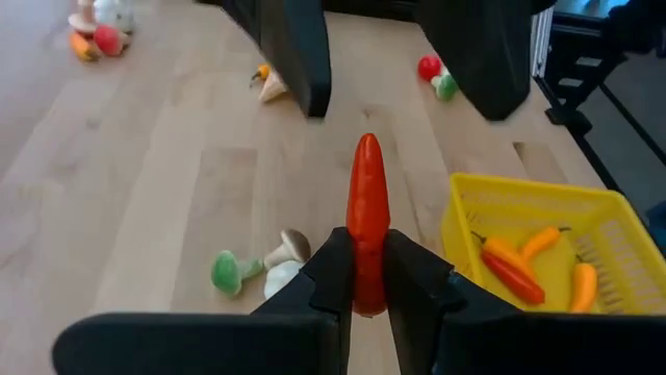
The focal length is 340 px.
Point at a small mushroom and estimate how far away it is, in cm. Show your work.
Location: (295, 250)
Edges: (282, 231), (287, 259)
Size in pixels = √((287 - 282)² + (259 - 231)²) = 28 px
Physical size ≈ 2.1 cm
Distance from the camera = focal length · physical size / size in pixels = 340 · 2.1 / 28 = 25.5 cm
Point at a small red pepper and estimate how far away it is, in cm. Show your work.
Location: (368, 217)
Edges: (368, 133), (368, 315)
Size in pixels = 315 - 133 = 182 px
Physical size ≈ 5.6 cm
Distance from the camera = focal length · physical size / size in pixels = 340 · 5.6 / 182 = 10.5 cm
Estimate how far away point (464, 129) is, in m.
0.39
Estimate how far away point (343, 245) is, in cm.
9.1
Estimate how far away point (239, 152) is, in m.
0.31
